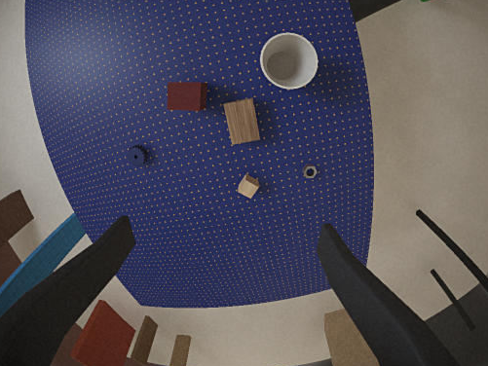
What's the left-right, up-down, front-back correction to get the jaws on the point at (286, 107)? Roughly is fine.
3 in right; 1 in up; 13 in forward
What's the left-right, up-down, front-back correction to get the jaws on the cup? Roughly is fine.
3 in right; 5 in up; 13 in forward
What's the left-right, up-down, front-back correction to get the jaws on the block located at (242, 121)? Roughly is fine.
0 in right; 1 in up; 12 in forward
